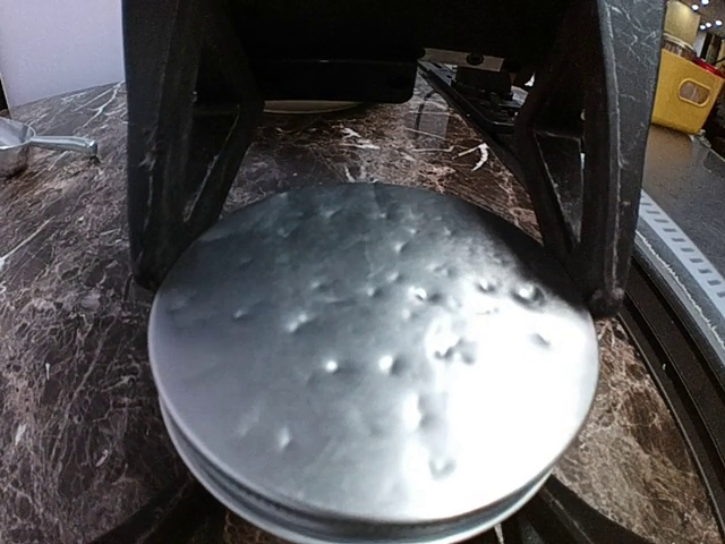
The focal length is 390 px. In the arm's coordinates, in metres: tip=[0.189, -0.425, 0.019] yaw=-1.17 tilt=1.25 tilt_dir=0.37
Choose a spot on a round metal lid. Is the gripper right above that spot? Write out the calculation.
Round metal lid: at (374, 351)
Spot straight below the gripper: (362, 480)
Error right in the image ≈ -0.002 m
Error up in the image ≈ 0.003 m
Image right, in the arm's axes = (cos(yaw), sin(yaw)) = (cos(-1.17), sin(-1.17)) = (0.390, -0.921)
Image up, in the arm's axes = (-sin(yaw), cos(yaw)) = (0.921, 0.390)
Move = error right * image right + error up * image up = -0.002 * (0.390, -0.921) + 0.003 * (0.921, 0.390) = (0.002, 0.003) m
Target = tip + move = (0.189, -0.425) + (0.002, 0.003) = (0.191, -0.422) m
Length of the move = sqrt(0.002^2 + 0.003^2) = 0.004 m
Lined up (within 0.02 m)? 0.004 < 0.02, so yes
